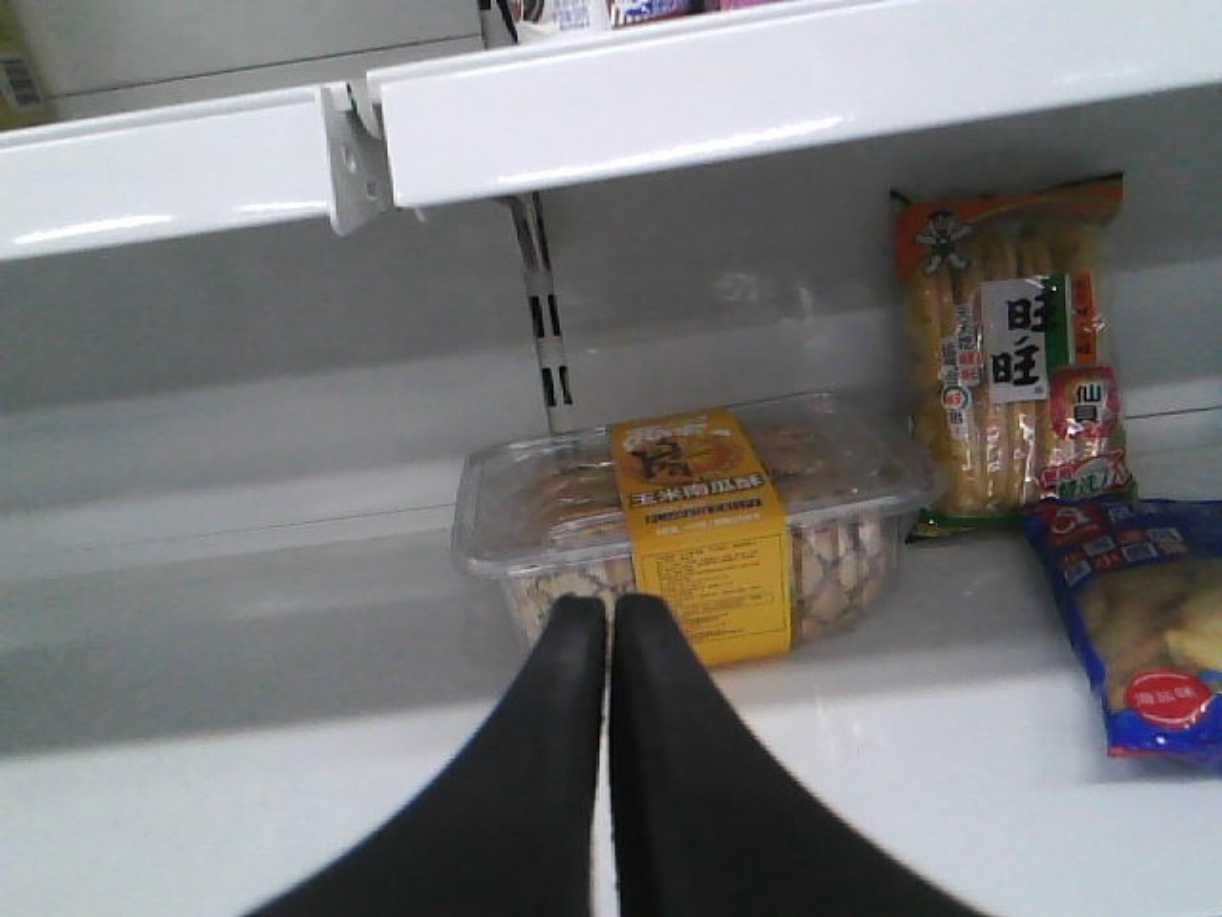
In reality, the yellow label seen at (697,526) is 0.071m wide.
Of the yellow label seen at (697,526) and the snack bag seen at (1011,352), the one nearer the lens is the yellow label.
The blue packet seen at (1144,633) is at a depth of 0.405m.
